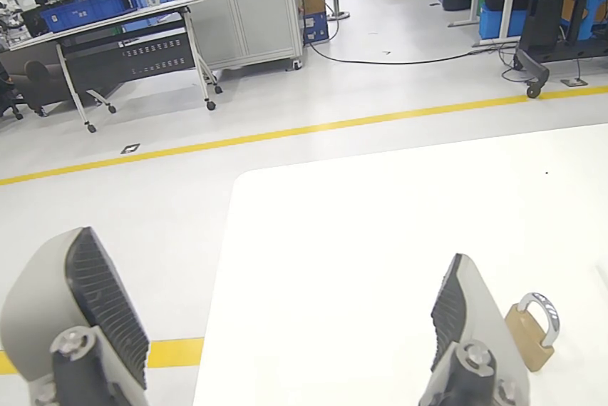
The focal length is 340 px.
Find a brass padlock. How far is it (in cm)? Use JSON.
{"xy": [534, 344], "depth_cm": 25.7}
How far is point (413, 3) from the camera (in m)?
4.17
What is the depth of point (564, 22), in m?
2.19
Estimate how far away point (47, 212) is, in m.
1.98
